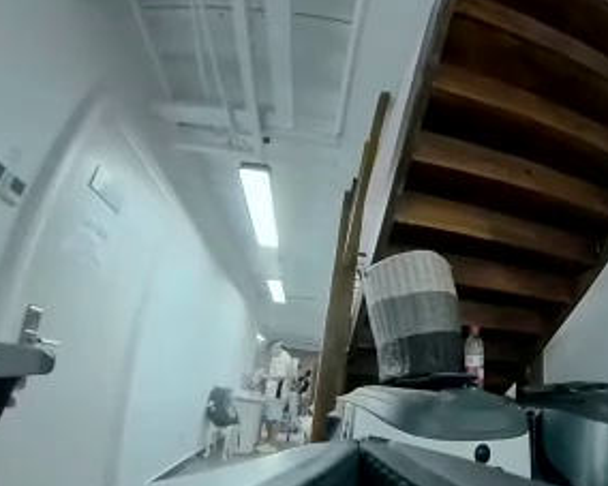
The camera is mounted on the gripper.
What's the camera's distance to the spot at x=236, y=427? (in feet)

Approx. 11.8 feet.

What's the camera's distance to the spot at x=236, y=433? (in feet)

Approx. 11.7 feet.

What's the camera's distance to the striped basket located at x=416, y=313? (in feet)

Approx. 3.3 feet.

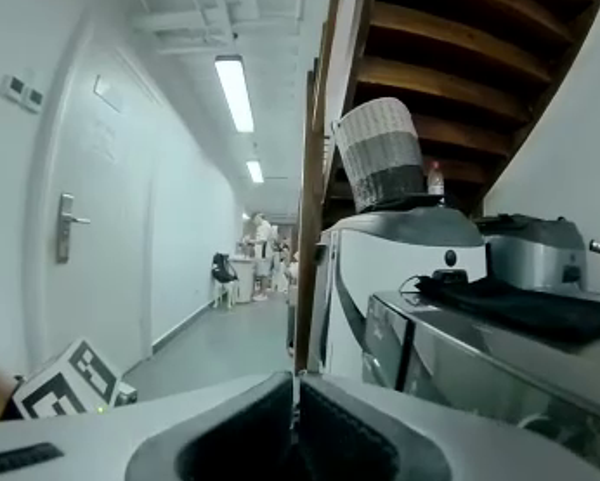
What's the camera's distance to the spot at x=280, y=355? (in feet)

Approx. 7.4 feet.

What's the camera's distance to the pot located at x=531, y=250? (in feet)

Approx. 3.0 feet.

What's the camera's distance to the spot at x=479, y=177? (in feet)

Approx. 5.5 feet.

